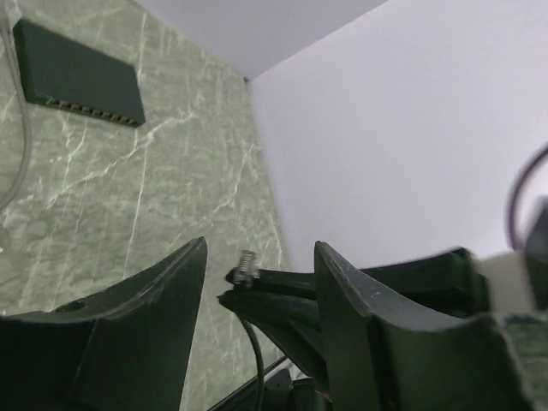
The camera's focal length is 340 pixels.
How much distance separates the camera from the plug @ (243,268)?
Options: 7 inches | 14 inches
7 inches

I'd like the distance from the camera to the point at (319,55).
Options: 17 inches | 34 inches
34 inches

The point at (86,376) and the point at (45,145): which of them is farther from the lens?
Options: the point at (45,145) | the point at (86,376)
the point at (45,145)

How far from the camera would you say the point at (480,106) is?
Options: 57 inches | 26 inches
26 inches

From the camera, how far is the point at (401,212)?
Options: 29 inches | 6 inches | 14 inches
29 inches

